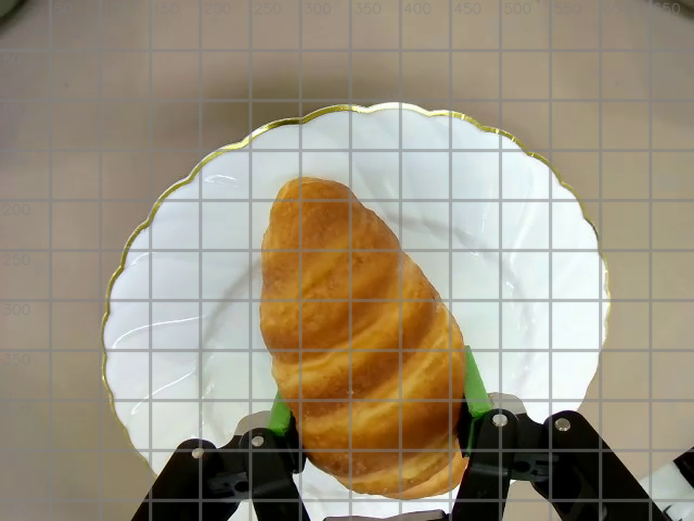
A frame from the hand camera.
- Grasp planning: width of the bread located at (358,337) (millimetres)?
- Roughly 56 millimetres.
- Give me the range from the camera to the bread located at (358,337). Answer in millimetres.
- 104 millimetres from the camera.
